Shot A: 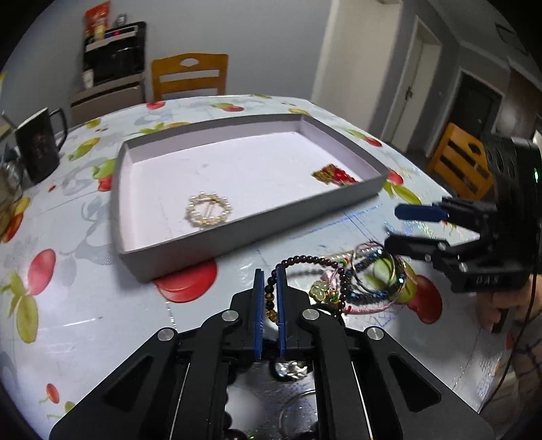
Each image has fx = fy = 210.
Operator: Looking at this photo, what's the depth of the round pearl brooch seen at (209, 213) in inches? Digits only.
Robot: 7.3
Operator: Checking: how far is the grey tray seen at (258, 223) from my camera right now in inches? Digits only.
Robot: 6.0
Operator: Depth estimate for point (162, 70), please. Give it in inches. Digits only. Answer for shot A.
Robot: 29.2
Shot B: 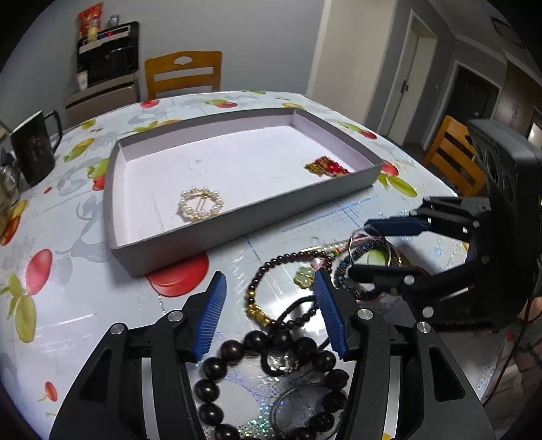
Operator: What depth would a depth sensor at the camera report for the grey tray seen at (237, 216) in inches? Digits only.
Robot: 5.7
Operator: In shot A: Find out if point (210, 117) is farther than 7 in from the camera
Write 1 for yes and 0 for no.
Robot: 1
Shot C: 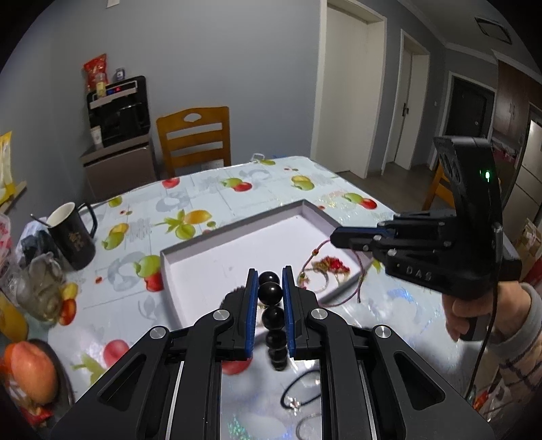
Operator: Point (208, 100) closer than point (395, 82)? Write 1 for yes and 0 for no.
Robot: 1
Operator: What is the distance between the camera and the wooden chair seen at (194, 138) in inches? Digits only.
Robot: 41.5
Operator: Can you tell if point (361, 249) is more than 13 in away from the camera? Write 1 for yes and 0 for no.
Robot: 0
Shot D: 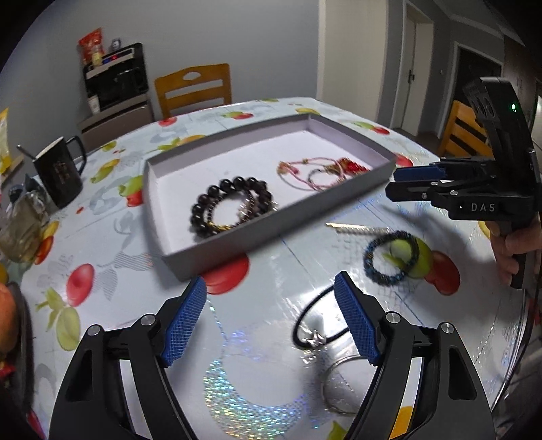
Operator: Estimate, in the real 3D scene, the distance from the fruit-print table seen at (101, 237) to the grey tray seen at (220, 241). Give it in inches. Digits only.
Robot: 7.0
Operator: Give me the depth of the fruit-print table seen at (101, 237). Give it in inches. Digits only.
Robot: 7.7
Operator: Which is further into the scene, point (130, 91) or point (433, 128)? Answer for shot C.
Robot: point (433, 128)
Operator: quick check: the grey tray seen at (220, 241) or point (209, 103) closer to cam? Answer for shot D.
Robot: grey tray seen at (220, 241)
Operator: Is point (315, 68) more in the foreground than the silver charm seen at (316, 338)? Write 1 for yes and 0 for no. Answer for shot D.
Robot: 0
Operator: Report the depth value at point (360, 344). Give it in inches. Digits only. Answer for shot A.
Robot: 2.5
